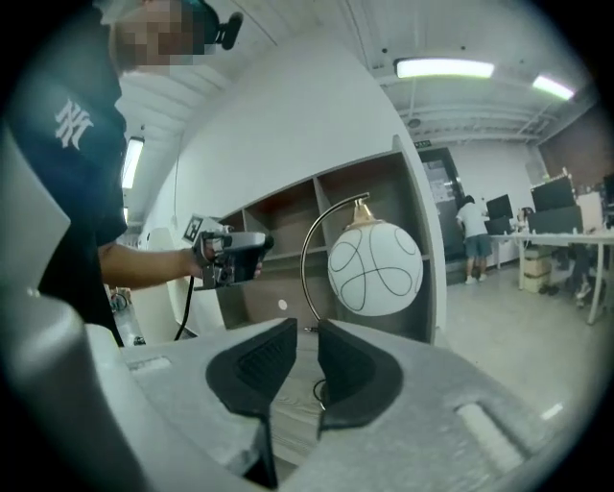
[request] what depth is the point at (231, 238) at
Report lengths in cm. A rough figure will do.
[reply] 26
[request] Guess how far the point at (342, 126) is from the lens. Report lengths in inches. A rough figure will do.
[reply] 20
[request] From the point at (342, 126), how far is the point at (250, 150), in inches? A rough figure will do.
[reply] 20
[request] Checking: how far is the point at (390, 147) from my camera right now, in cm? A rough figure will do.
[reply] 43
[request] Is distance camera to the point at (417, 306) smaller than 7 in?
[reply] No
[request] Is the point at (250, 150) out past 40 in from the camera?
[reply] No
